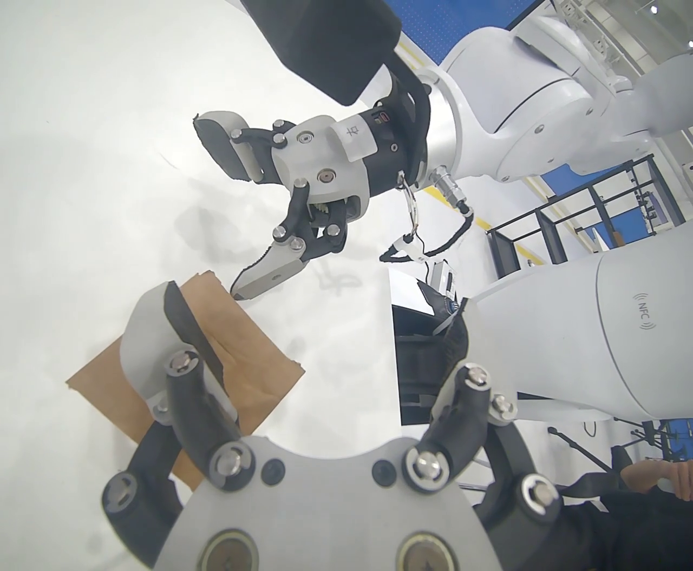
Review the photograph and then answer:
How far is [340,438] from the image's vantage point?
264 millimetres

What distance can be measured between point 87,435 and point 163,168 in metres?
0.226

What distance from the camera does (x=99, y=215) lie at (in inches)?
7.73

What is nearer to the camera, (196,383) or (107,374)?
(196,383)

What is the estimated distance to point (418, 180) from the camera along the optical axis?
0.187 meters

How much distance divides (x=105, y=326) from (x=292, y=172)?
0.563 feet

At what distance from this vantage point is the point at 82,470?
148 millimetres

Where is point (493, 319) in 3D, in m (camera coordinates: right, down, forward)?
(0.260, 0.048, 0.408)

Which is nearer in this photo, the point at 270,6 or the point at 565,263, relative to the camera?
the point at 270,6

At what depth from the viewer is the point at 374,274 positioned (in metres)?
0.372

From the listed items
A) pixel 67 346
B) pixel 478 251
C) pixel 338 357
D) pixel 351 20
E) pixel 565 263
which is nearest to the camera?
pixel 351 20

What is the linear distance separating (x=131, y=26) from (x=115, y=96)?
0.119 meters

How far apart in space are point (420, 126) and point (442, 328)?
2.260 ft

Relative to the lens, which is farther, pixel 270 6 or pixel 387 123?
pixel 387 123

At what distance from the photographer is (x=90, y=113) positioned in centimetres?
21.1

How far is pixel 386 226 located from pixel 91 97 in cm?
38.0

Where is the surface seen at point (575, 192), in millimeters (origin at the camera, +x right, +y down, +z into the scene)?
(1915, -768, 1907)

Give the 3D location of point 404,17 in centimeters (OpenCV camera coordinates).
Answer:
(63.8, -239.7, 210.2)

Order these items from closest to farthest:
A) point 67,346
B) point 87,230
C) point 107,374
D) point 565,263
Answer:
point 107,374 < point 67,346 < point 87,230 < point 565,263

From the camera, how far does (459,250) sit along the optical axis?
181.1cm

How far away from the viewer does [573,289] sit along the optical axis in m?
0.313

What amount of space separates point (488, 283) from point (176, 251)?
2.136 meters

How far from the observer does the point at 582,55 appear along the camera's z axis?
140mm
